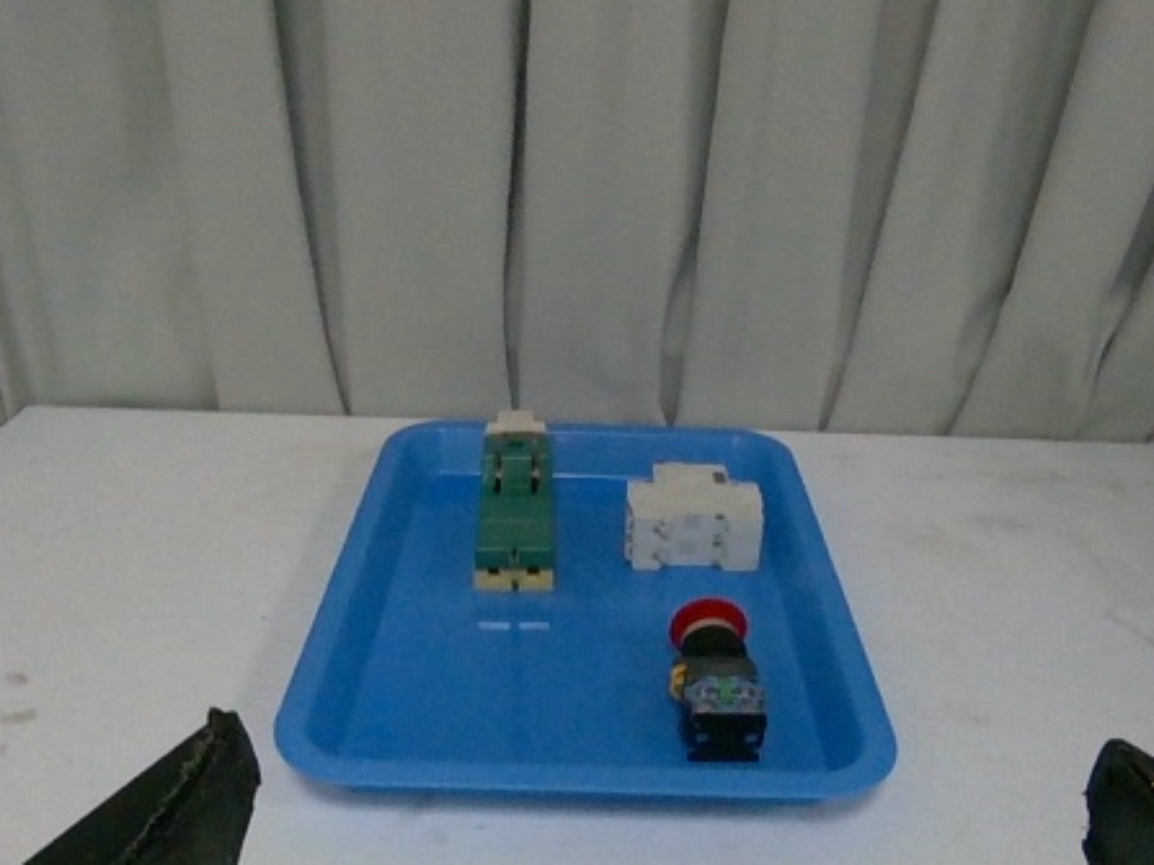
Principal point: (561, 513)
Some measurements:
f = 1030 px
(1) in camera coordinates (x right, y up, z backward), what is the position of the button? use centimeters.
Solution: (6.9, -7.7, -45.8)
